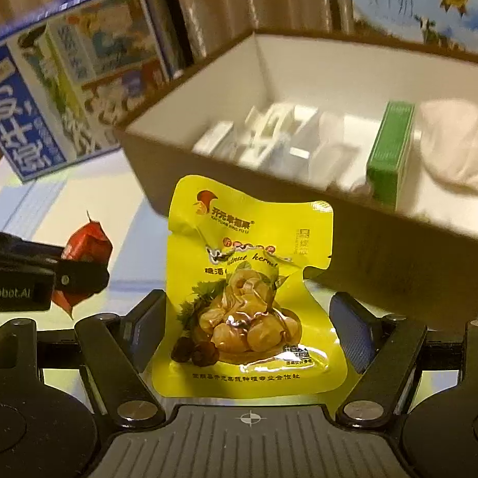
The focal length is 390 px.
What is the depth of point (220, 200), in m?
0.17
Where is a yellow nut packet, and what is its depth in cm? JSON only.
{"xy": [246, 293], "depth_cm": 13.8}
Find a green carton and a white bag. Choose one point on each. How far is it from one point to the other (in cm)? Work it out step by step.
Green carton: pixel (393, 149), depth ≈ 33.8 cm
White bag: pixel (458, 144), depth ≈ 33.4 cm
Difference across the image ≈ 7.0 cm
Depth difference = 33.8 − 33.4 = 0.4 cm
Straight-line distance = √(difference across the image² + depth difference²) = √(7.0² + 0.4²) = 7.0 cm
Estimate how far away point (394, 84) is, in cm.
40.8
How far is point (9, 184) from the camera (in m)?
0.54
